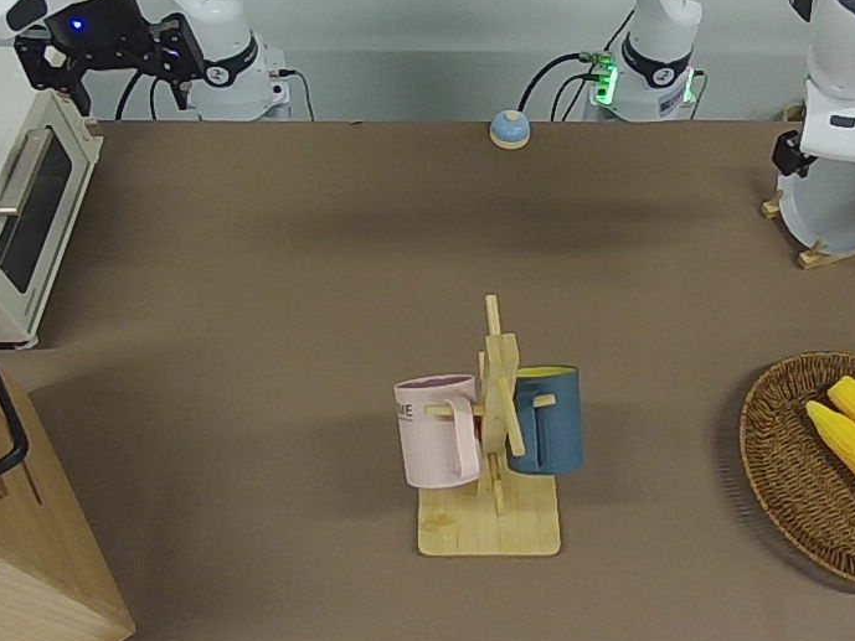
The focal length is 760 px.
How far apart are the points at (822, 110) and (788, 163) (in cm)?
12.7
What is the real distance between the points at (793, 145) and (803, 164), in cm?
5.4
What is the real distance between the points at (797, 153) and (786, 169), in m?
0.04
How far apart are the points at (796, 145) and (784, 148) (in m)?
0.01
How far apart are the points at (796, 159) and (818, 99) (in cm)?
12.1
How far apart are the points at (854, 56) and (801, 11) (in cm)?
8.3
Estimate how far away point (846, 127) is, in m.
0.71
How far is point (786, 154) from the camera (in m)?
0.84
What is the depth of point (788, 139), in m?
0.83
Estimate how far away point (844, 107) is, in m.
0.71
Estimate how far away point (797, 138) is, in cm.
82.5
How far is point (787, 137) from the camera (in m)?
0.83
